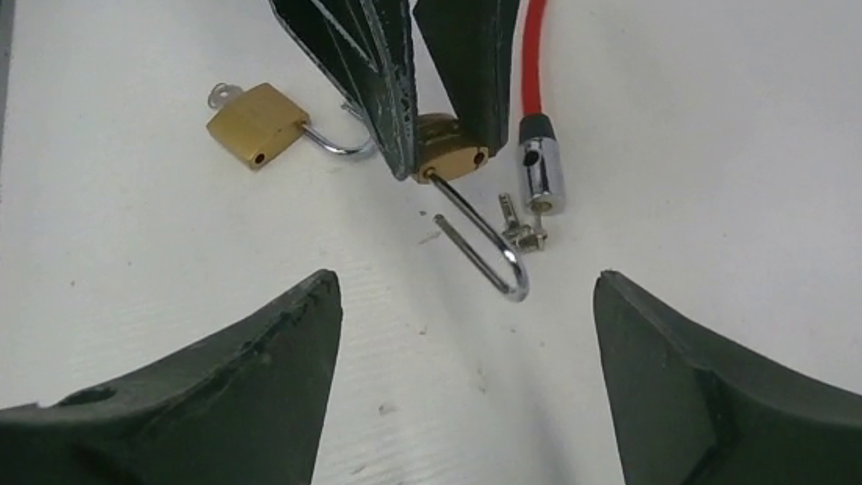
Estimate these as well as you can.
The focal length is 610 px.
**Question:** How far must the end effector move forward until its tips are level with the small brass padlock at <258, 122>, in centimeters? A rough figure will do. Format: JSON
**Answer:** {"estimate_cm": 19}

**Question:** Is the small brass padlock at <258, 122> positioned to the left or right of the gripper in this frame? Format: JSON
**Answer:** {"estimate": "left"}

